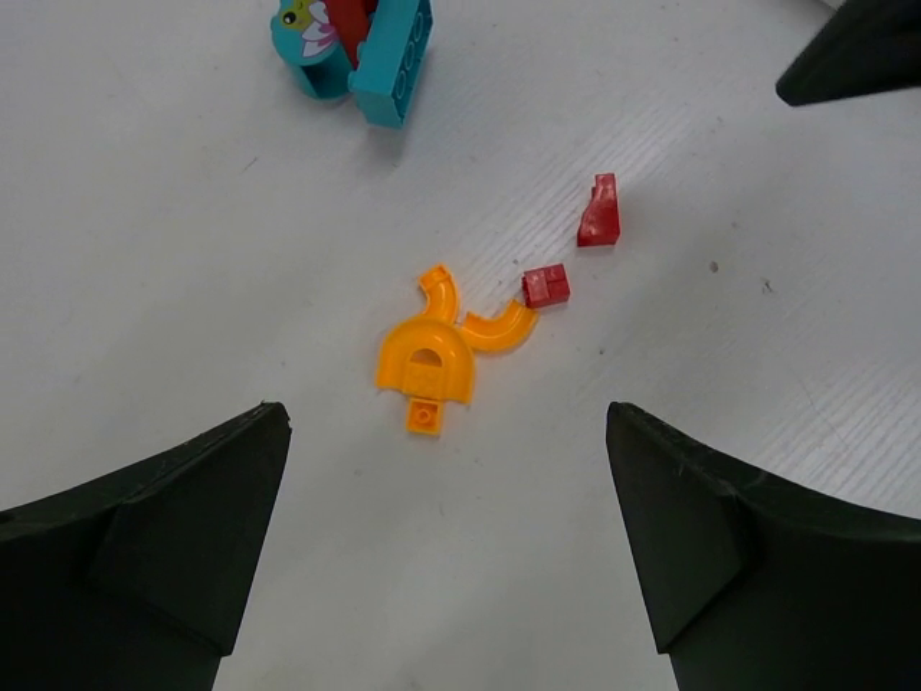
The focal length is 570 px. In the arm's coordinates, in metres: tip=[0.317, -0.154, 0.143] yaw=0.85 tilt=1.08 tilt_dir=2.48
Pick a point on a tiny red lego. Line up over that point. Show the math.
Tiny red lego: pixel (544, 287)
Spot straight below the gripper: (482, 436)
Gap right in the image ≈ 0.032 m
Gap up in the image ≈ 0.069 m
Image right, in the arm's axes = (cos(yaw), sin(yaw)) = (cos(0.85), sin(0.85)) = (0.660, 0.751)
Image up, in the arm's axes = (-sin(yaw), cos(yaw)) = (-0.751, 0.660)
Move = gap right * image right + gap up * image up = 0.032 * (0.660, 0.751) + 0.069 * (-0.751, 0.660) = (-0.031, 0.070) m
Goal = tip + move = (0.317, -0.154) + (-0.031, 0.070) = (0.286, -0.084) m
Length of the move = sqrt((-0.031)^2 + 0.070^2) = 0.077 m
Lined up to begin with (within 0.02 m)? 0.077 >= 0.02, so no
